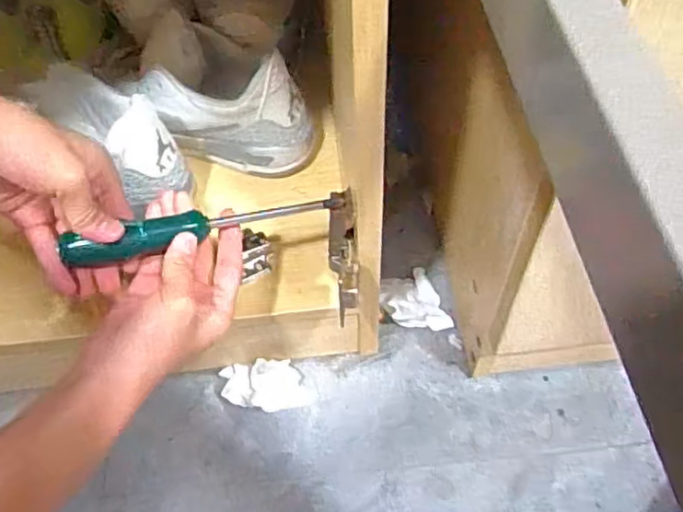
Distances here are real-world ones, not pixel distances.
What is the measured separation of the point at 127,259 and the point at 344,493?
0.871 ft

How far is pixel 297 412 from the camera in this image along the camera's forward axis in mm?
572

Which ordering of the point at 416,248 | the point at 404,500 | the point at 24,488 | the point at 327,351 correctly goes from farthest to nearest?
1. the point at 416,248
2. the point at 327,351
3. the point at 404,500
4. the point at 24,488

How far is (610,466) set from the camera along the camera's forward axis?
537 mm

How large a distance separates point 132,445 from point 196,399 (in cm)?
6.7

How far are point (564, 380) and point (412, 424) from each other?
147 millimetres

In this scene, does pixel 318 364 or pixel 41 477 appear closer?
pixel 41 477

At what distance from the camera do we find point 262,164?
576 millimetres

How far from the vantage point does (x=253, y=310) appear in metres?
0.52

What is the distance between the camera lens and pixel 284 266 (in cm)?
54.0

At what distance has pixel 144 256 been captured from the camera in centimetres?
44.9

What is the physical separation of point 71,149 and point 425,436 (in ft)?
1.21

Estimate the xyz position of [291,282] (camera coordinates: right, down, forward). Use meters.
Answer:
(-0.042, 0.022, 0.531)

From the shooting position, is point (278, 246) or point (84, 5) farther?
point (84, 5)

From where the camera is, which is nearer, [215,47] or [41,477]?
[41,477]

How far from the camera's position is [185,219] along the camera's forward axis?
0.44 m

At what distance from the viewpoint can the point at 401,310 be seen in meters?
0.58

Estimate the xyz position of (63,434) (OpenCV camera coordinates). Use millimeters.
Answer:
(-159, 101, 360)

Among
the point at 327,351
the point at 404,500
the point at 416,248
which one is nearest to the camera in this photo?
the point at 404,500

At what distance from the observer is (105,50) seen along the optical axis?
64.8 centimetres

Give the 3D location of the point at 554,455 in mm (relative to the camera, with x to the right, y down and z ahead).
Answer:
(184, 172, 546)

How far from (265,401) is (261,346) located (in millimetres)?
50

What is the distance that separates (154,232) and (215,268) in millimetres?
52
